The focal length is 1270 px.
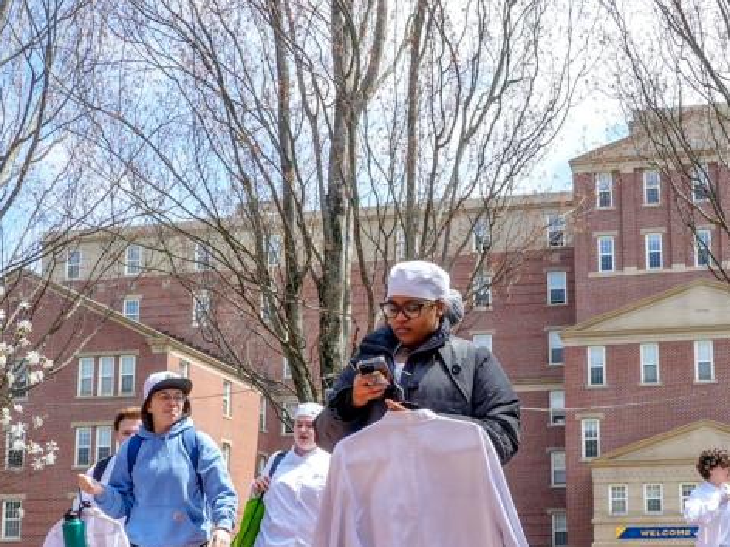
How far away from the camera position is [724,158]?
1533 cm

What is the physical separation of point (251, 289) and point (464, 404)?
35.9ft

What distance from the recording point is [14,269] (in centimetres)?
1949

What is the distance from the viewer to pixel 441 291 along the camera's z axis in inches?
200

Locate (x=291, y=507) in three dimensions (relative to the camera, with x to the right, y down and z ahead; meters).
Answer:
(-0.49, 1.59, 8.52)

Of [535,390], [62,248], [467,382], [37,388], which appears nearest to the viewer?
[467,382]

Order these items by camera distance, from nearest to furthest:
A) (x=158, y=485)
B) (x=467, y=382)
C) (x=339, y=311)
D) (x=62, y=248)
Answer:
(x=467, y=382) < (x=158, y=485) < (x=339, y=311) < (x=62, y=248)

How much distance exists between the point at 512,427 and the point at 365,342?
716 millimetres

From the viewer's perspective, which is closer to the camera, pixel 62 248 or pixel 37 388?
pixel 62 248

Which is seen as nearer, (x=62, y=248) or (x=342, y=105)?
(x=342, y=105)

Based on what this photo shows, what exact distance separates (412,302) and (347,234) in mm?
9261

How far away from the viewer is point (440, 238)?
16.0 metres

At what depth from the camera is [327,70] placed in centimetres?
1431

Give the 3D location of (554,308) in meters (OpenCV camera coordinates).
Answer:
(9.22, 1.70, 61.14)

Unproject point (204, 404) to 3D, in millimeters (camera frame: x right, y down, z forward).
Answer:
(-6422, 5305, 51317)

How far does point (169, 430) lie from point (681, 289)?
48.8 metres

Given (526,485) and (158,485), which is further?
(526,485)

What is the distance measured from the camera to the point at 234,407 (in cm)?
5396

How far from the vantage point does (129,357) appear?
51084 millimetres

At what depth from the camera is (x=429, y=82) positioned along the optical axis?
49.9 ft

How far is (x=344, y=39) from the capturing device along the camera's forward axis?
1425 cm

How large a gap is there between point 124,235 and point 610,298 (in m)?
39.9

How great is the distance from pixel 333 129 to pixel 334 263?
1517 mm
